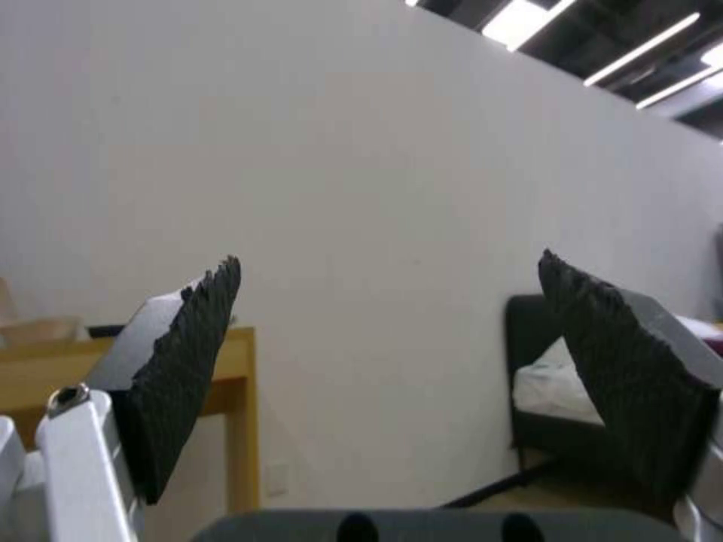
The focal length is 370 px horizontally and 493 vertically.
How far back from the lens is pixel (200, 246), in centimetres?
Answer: I'd say 145.1 centimetres.
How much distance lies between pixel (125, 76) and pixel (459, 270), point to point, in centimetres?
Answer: Straight line: 171.5 centimetres.
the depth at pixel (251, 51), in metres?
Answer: It's 1.633 metres away.
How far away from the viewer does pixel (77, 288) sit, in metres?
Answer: It's 1.252 metres away.
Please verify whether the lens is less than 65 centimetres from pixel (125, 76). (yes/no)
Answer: no
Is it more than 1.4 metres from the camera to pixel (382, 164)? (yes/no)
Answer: yes
